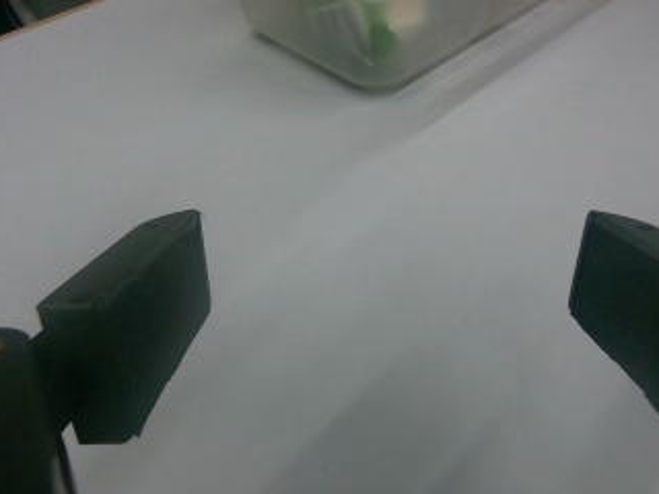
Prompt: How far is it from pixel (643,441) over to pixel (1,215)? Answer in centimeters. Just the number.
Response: 25.3

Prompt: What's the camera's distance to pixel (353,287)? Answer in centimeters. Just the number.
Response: 15.6

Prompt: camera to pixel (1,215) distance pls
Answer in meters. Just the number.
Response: 0.203

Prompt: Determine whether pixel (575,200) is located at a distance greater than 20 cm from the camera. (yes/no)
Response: No.

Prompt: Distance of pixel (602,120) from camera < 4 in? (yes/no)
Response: No.

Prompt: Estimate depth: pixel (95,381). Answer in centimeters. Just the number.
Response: 7.1

